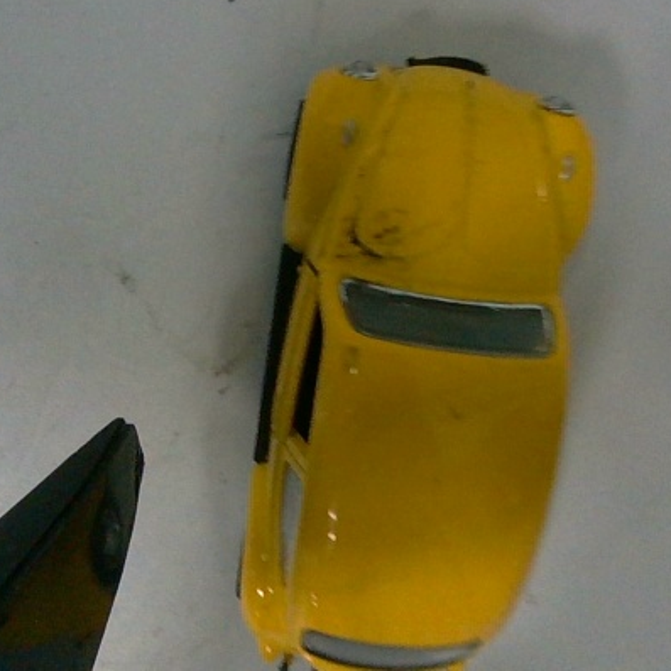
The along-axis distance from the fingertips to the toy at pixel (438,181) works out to 0.4 inches.
